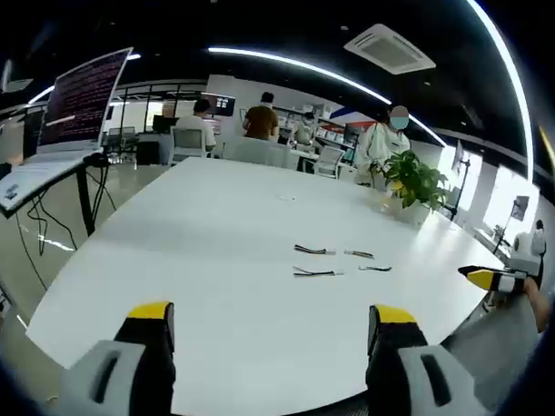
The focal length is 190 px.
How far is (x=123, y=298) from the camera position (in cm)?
16.6

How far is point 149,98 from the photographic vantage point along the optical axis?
4056 mm

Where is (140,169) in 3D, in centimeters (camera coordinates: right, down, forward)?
(-290.0, -86.6, 326.6)

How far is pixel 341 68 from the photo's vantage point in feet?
10.62

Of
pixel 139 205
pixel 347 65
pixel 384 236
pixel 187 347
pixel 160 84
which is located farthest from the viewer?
pixel 160 84

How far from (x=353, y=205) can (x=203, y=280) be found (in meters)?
0.71

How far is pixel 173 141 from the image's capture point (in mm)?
1994

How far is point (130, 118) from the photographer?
400.4cm

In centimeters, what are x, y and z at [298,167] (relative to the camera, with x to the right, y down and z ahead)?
(37.0, -71.9, 335.2)

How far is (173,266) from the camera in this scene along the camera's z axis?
0.25 m

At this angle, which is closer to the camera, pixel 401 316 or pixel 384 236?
pixel 401 316

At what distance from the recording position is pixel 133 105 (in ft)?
12.80

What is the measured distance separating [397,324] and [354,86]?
17.874 feet

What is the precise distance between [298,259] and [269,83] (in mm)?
6018

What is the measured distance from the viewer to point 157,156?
3588mm

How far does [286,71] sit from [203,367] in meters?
5.69

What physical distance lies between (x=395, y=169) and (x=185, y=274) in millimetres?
924

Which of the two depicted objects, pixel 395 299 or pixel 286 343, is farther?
pixel 395 299

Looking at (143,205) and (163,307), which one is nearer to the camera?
(163,307)

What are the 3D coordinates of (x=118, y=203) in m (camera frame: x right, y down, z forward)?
(-2.032, -0.099, 1.838)

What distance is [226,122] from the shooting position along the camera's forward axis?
14.596 ft

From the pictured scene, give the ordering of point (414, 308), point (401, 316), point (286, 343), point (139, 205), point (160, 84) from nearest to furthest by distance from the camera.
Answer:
1. point (401, 316)
2. point (286, 343)
3. point (414, 308)
4. point (139, 205)
5. point (160, 84)

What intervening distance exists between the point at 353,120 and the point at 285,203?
6.24m
